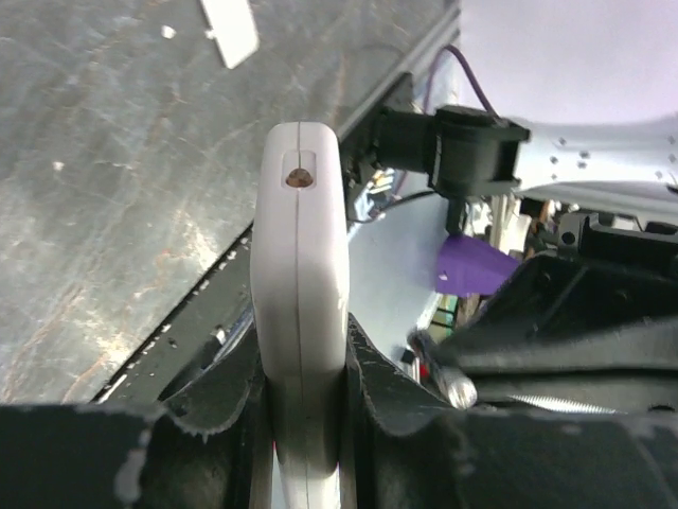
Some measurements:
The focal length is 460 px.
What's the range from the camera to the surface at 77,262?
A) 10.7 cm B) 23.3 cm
B
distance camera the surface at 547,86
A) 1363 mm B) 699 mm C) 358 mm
B
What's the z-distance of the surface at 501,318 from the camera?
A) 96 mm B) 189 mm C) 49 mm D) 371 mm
B
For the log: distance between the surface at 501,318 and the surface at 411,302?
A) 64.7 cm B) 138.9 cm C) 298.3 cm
A
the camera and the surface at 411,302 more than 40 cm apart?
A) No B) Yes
B
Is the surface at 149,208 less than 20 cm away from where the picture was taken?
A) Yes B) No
B
